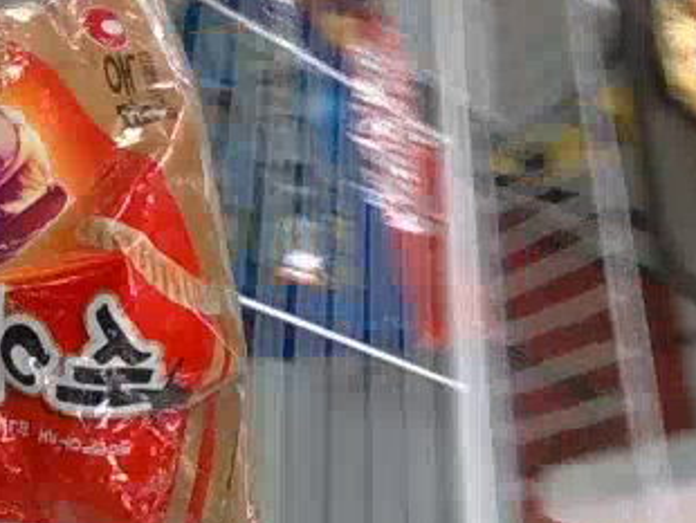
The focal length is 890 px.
1. what is distance of the point at <403, 344> to the camera
0.497 metres
2. Is the point at <652, 97> at less than 2.8 metres from the camera? Reply YES or NO.
YES
3. please estimate depth for the point at <425, 106>
0.571 metres
4. What's the range from the camera to the point at <376, 1>?
0.532 metres
5. Compare the depth of the point at <30, 310> and the point at <358, 335>. Which is farther?
the point at <358, 335>
6. How much distance separates the camera from the point at <50, 129>?
0.197 metres
